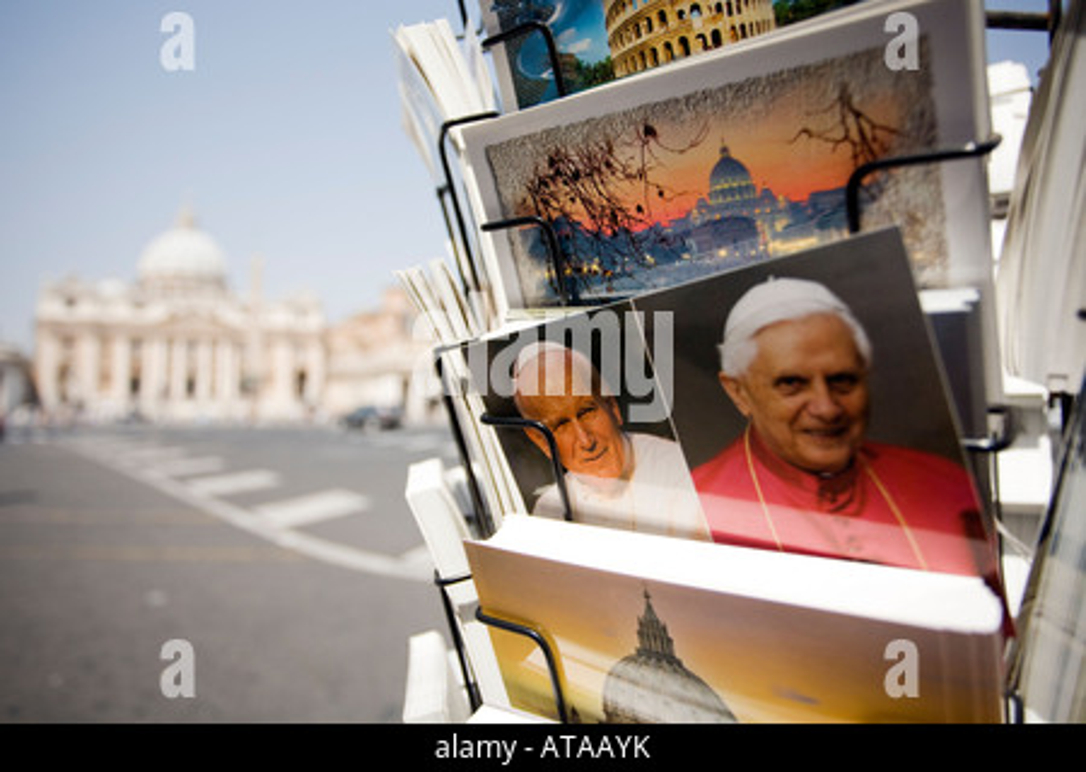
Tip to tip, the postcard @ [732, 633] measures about 15.0 cm.
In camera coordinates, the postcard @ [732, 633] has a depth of 19.2 cm.
